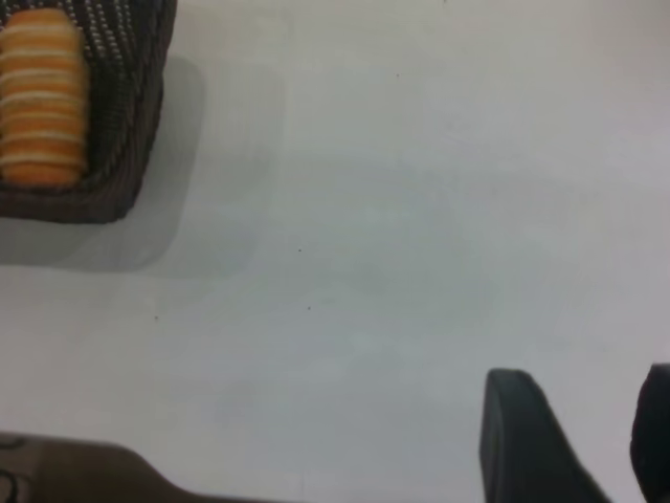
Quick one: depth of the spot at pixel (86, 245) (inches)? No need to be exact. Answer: roughly 18 in
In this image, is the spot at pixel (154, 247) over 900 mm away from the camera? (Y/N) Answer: N
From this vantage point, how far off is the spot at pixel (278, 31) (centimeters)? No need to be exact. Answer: roughly 56 cm
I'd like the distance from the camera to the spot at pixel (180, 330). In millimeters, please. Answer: roughly 440 mm
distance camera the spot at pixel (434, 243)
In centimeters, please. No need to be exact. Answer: roughly 47 cm
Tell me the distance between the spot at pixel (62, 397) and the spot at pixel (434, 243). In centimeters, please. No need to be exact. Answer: roughly 28 cm
